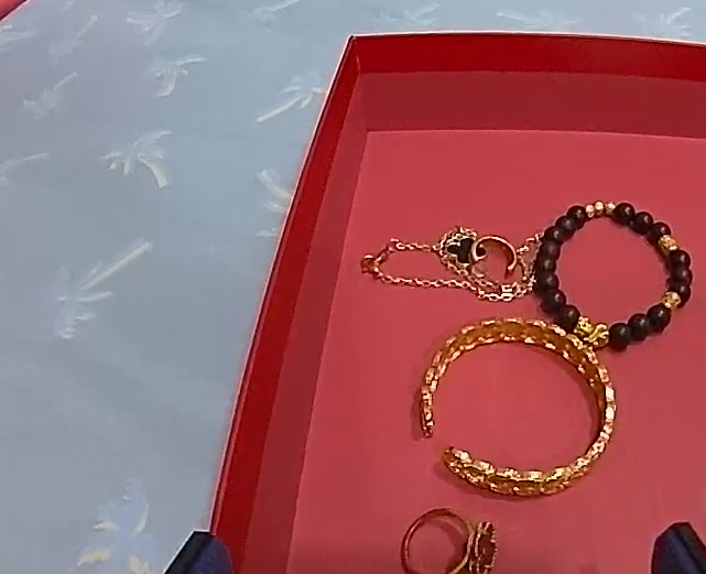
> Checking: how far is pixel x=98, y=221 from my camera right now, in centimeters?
Maybe 29.4 centimeters.
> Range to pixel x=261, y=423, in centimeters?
It's about 15.8 centimeters away.
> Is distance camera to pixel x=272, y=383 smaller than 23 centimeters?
Yes.
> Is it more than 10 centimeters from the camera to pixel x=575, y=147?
Yes.
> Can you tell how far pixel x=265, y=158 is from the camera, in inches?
12.1 inches, roughly.
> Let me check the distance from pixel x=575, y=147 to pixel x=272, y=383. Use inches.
Just about 7.4 inches.
